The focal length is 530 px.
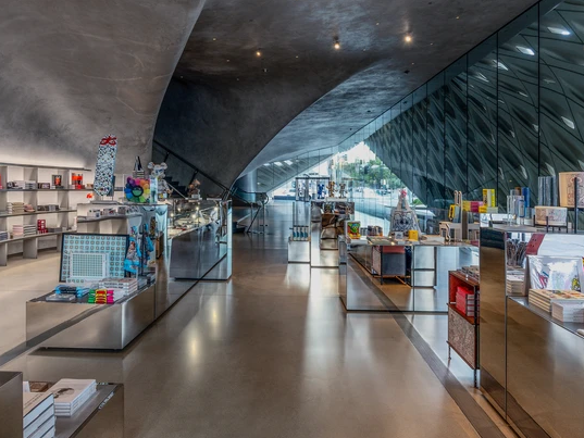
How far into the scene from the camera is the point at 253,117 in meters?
15.5

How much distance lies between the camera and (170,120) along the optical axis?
1723 centimetres

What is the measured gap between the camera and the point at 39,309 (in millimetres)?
4828

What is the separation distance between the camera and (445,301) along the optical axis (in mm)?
6712

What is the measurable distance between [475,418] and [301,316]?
304cm

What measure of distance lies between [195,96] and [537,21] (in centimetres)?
1057

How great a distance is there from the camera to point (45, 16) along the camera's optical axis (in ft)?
22.8

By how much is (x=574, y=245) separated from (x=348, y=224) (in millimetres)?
4698

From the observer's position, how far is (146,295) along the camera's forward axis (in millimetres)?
5552

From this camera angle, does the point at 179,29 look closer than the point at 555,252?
No

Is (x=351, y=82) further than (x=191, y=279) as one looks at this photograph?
Yes

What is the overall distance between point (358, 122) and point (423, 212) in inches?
398

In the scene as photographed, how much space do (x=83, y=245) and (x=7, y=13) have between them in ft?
12.6

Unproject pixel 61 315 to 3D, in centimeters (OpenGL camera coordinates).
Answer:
(-208, -87, -482)

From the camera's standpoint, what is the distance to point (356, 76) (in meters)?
12.7

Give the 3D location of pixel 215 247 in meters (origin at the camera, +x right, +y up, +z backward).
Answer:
(-1.29, -0.48, -9.08)

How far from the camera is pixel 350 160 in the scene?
23131 mm

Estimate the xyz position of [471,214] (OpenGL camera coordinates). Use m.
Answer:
(2.31, 0.05, -6.87)

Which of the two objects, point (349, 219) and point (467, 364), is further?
point (349, 219)

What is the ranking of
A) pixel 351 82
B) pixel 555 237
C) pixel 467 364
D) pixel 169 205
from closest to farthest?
pixel 555 237, pixel 467 364, pixel 169 205, pixel 351 82

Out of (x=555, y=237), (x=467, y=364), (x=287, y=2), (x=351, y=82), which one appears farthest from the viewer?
(x=351, y=82)

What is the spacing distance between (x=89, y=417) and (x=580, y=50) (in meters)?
7.52

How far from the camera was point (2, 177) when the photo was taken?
34.1 feet
